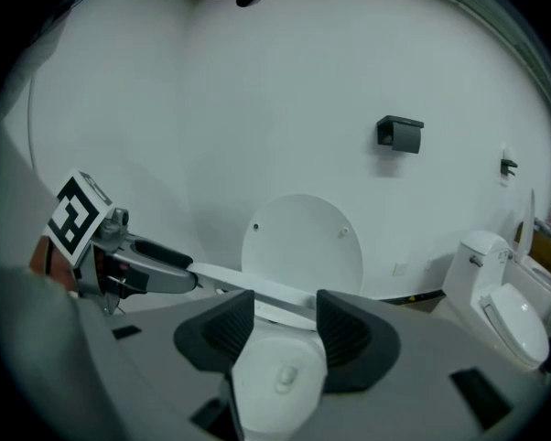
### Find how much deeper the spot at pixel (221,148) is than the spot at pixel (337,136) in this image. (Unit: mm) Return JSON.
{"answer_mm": 132}

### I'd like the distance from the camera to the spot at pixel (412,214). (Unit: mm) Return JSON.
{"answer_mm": 500}

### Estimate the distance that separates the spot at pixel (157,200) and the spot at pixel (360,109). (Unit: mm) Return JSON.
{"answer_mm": 1003}

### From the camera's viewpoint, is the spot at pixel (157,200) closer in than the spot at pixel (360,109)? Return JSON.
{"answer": false}

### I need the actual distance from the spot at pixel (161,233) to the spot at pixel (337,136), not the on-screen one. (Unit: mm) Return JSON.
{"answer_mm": 928}

